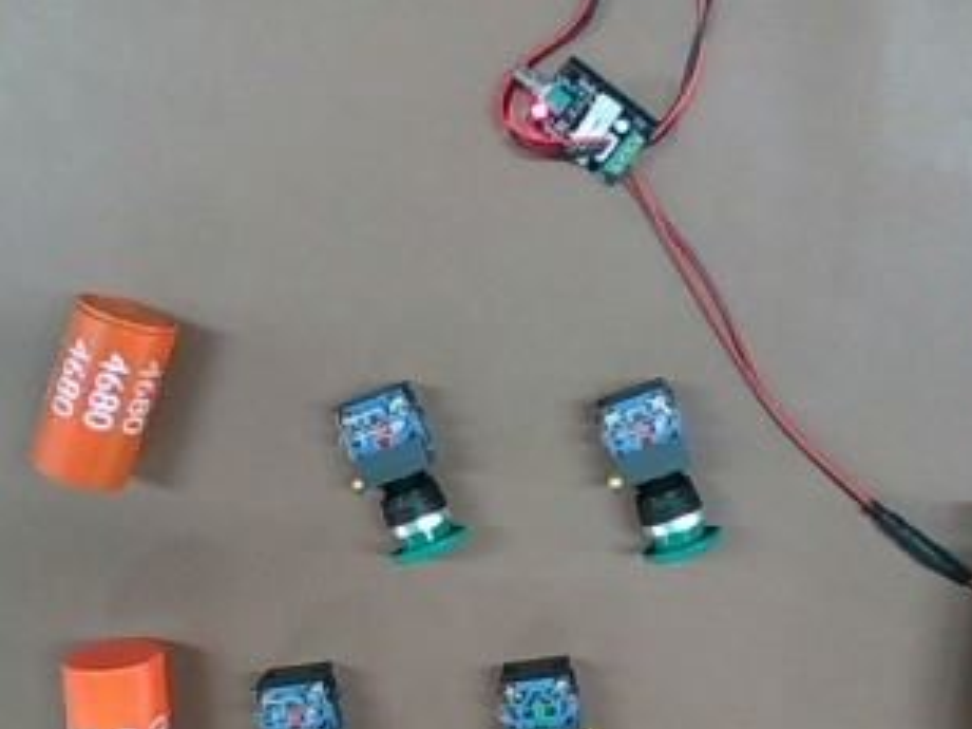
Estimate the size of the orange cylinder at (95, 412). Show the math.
Real span: about 8.6 cm
Edge pixels: (73, 482), (132, 298)
Span in pixels = sqrt((132 - 73)^2 + (482 - 298)^2) = 193 px
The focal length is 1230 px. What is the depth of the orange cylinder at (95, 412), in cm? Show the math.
Distance from the camera = focal length * real span / span in pixels = 1230 * 8.6 / 193 = 54.8 cm
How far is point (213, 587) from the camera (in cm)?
59.3
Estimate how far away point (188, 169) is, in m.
0.56
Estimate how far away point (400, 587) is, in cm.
58.9
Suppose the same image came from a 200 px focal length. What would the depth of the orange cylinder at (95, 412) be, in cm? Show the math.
Distance from the camera = focal length * real span / span in pixels = 200 * 8.6 / 193 = 8.9 cm
